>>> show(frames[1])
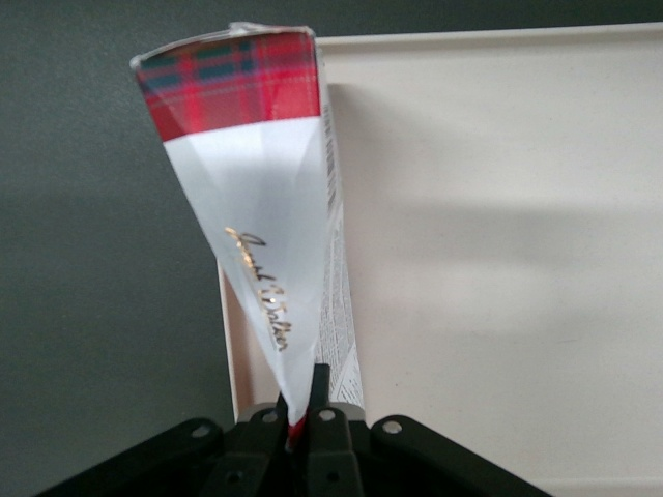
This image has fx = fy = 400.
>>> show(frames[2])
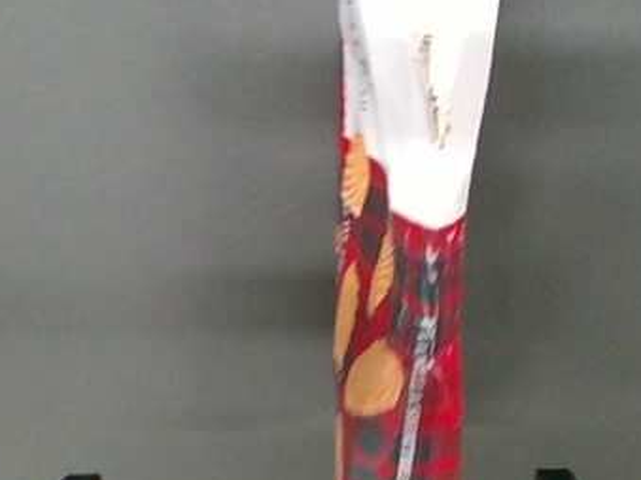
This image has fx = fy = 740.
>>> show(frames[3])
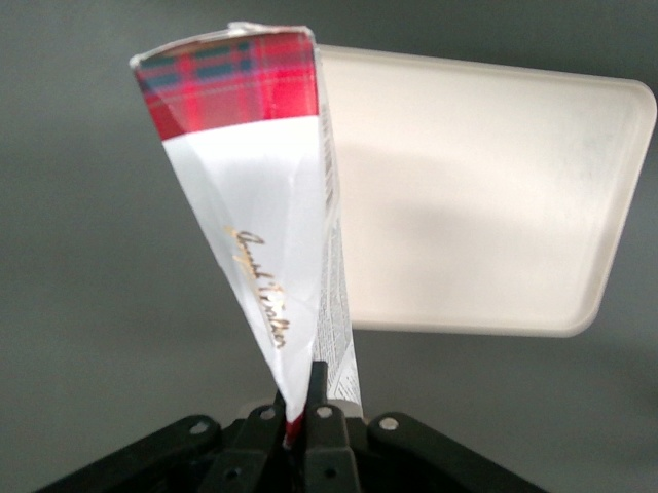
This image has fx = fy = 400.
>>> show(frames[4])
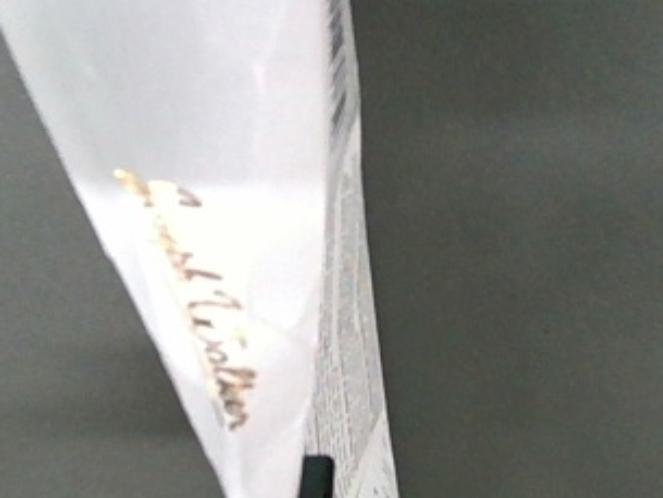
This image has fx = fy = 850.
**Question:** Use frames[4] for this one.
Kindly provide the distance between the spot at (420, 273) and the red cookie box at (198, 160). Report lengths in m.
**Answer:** 0.111 meters

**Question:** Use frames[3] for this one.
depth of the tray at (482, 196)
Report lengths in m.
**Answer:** 0.401 meters

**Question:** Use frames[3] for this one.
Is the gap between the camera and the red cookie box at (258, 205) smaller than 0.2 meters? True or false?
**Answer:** True

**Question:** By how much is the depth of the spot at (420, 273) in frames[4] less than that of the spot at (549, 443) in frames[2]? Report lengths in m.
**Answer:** 0.138 meters

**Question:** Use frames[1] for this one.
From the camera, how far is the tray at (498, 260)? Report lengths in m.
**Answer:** 0.220 meters

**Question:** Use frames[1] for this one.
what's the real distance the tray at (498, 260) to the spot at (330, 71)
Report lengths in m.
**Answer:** 0.133 meters

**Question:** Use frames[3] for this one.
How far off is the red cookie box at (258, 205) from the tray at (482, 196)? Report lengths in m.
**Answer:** 0.343 meters

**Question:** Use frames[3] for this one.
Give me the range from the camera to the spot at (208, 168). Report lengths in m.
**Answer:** 0.103 meters

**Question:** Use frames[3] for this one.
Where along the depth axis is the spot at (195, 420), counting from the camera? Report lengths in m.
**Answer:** 0.110 meters

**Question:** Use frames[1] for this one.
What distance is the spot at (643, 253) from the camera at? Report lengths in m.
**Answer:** 0.217 meters

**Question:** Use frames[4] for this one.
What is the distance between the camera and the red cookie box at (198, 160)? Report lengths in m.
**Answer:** 0.108 meters

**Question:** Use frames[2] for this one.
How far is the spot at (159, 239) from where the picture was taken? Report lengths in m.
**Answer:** 0.323 meters

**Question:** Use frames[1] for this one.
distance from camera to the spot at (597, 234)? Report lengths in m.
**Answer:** 0.216 meters

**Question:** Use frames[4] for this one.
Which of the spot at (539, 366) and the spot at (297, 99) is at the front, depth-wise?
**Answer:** The spot at (297, 99)

